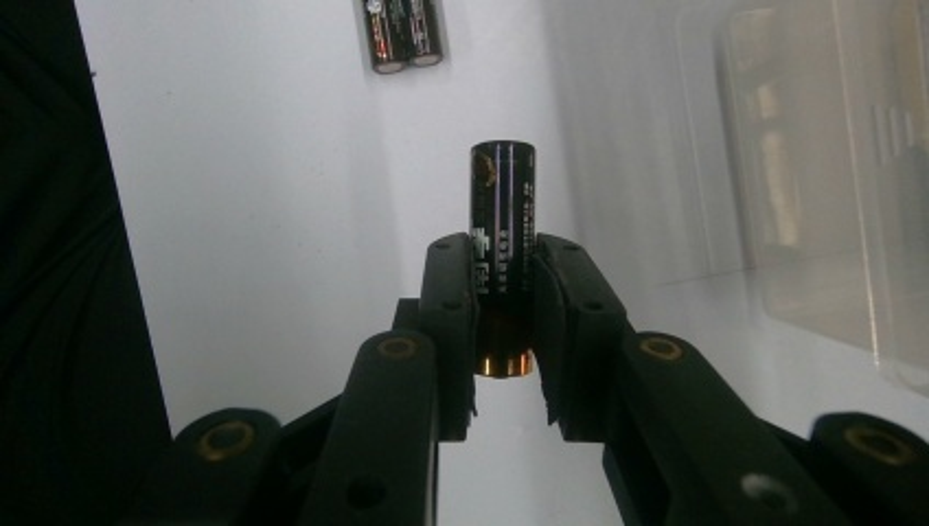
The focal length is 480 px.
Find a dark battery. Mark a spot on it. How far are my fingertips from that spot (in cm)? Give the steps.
Where the fingertips would meet: at (501, 290), depth: about 11.2 cm
Dark battery: at (382, 40), depth: about 17.7 cm
Forward = object depth - fingertip depth = 17.7 - 11.2 = 6.5 cm
Right of the fingertips: about -3.9 cm
Down from the fingertips: about -8.9 cm
Distance = sqrt(forward^2 + right^2 + down^2) = sqrt(6.5^2 + (-3.9)^2 + (-8.9)^2) = 11.7 cm
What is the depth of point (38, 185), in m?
0.27
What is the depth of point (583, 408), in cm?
8.0
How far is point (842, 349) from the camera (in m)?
0.20
